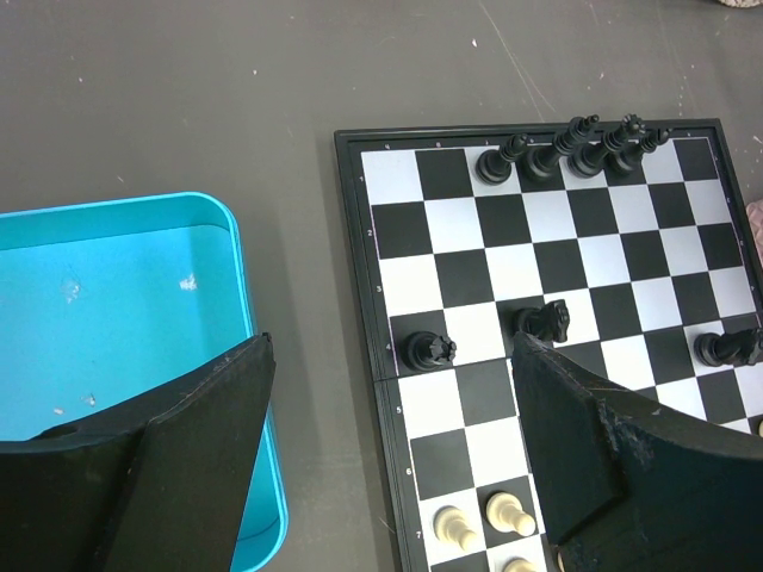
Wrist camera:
Input: Imagine wiping the image blank with a sideways stroke beginning at the left border. Does the board seen at (645, 250) vanish ahead of the centre point?
Output: no
Input: If the camera pans left, does the board seen at (645, 250) leave the frame earlier or later than whatever is at the centre right now?
Output: earlier
